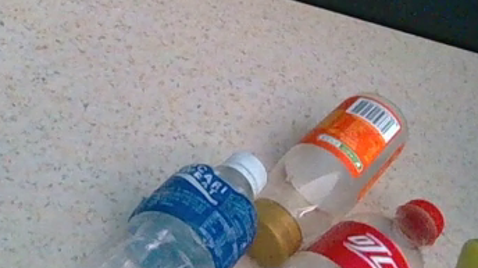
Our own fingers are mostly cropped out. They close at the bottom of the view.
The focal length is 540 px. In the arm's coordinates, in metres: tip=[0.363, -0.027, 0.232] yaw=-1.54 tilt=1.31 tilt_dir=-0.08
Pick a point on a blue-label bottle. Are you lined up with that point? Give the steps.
Blue-label bottle: at (186, 240)
Where the gripper would land if lowered vertically: below the image
Error right in the image ≈ 0.059 m
Error up in the image ≈ 0.097 m
Image right, in the arm's axes = (cos(yaw), sin(yaw)) = (cos(-1.54), sin(-1.54)) = (0.031, -1.000)
Image up, in the arm's axes = (-sin(yaw), cos(yaw)) = (1.000, 0.031)
Move = error right · image right + error up · image up = 0.059 · (0.031, -1.000) + 0.097 · (1.000, 0.031) = (0.099, -0.056) m
Goal = tip + move = (0.363, -0.027) + (0.099, -0.056) = (0.462, -0.083) m
Length of the move = √(0.099² + (-0.056)²) = 0.114 m
Lined up (within 0.02 m)? 0.114 ≥ 0.02, so no
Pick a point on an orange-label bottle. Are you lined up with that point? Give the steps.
Orange-label bottle: at (346, 150)
Where the gripper would land if lowered vertically: below the image
Error right in the image ≈ 0.174 m
Error up in the image ≈ 0.186 m
Image right, in the arm's axes = (cos(yaw), sin(yaw)) = (cos(-1.54), sin(-1.54)) = (0.031, -1.000)
Image up, in the arm's axes = (-sin(yaw), cos(yaw)) = (1.000, 0.031)
Move = error right · image right + error up · image up = 0.174 · (0.031, -1.000) + 0.186 · (1.000, 0.031) = (0.191, -0.168) m
Goal = tip + move = (0.363, -0.027) + (0.191, -0.168) = (0.554, -0.195) m
Length of the move = √(0.191² + (-0.168)²) = 0.254 m
Lined up (within 0.02 m)? 0.254 ≥ 0.02, so no
